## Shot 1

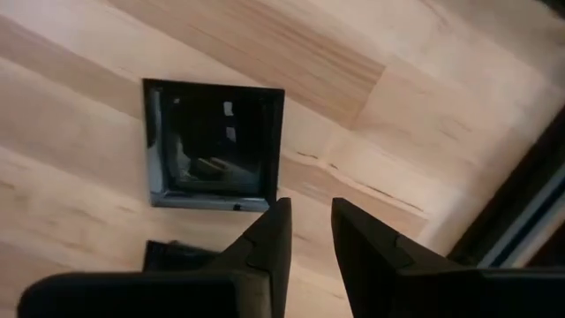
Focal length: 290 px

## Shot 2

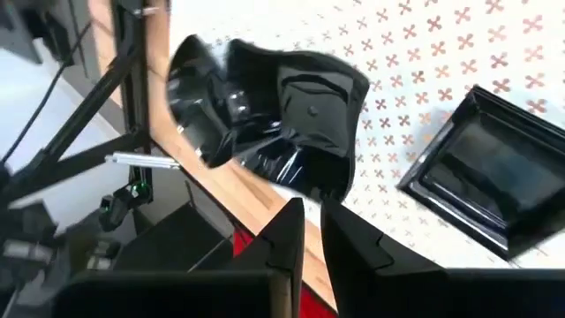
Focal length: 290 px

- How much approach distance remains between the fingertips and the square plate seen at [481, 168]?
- 0.023 metres
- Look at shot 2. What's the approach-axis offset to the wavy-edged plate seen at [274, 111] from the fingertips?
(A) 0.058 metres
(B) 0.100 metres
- (B)
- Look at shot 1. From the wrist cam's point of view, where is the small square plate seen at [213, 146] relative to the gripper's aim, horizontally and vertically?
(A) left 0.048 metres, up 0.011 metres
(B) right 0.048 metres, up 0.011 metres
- (A)
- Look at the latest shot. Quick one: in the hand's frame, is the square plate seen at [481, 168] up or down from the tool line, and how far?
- up 0.007 metres
